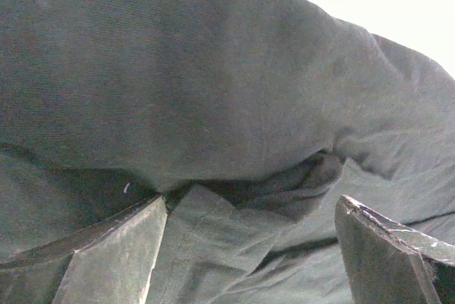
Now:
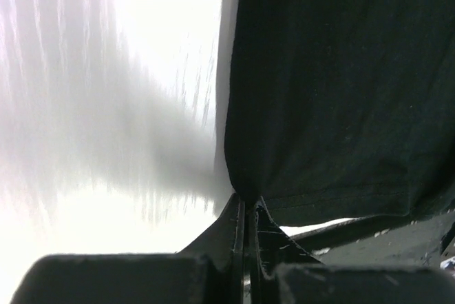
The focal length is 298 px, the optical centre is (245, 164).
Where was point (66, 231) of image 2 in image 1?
out of view
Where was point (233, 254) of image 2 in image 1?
on the gripper
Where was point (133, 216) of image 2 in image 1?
out of view
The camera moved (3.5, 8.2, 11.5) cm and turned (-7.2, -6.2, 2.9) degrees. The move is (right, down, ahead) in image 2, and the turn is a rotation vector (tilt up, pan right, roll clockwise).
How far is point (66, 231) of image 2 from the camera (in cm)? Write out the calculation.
Match in image 1: out of view, so can't triangulate
Estimated depth ≈ 11.9 cm
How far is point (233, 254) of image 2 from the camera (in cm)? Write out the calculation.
Match in image 1: it moves with the camera, so can't triangulate
Estimated depth ≈ 7.7 cm
